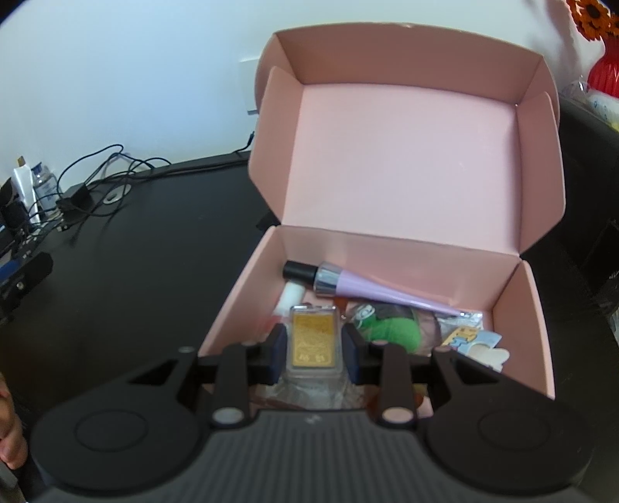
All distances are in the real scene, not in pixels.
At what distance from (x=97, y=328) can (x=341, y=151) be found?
267mm

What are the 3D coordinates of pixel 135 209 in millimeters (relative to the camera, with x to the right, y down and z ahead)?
(-263, -81, 365)

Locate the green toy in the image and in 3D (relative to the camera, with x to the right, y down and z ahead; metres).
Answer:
(394, 329), at (0.048, 0.038, 0.159)

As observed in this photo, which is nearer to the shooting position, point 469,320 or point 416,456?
point 416,456

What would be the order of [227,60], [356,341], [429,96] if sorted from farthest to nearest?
[227,60], [429,96], [356,341]

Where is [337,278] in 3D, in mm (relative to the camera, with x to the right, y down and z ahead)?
(17, 10, 183)

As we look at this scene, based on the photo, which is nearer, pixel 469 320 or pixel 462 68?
pixel 462 68

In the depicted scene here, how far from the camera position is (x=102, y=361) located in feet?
0.619

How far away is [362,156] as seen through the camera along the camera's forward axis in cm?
17.7

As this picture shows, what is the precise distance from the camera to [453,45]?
0.387 feet

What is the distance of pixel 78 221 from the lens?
0.362 meters

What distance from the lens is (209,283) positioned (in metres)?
0.245

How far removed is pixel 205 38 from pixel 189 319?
43.1 centimetres

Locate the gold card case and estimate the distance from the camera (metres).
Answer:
(313,341), 0.138 metres

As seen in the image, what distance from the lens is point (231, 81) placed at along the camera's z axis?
39.0 cm

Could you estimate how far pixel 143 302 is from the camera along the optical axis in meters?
0.234

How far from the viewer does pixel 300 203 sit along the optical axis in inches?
7.45

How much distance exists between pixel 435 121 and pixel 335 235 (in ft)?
0.345

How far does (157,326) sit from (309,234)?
0.150 meters
